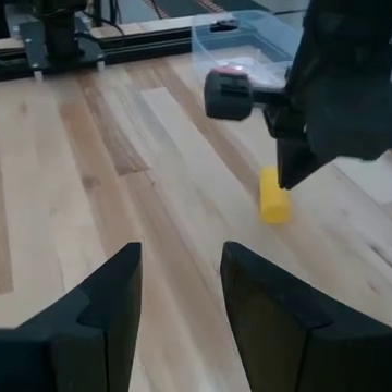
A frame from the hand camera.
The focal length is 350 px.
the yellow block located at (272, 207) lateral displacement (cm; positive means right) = +11.4
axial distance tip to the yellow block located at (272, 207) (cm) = 23.7
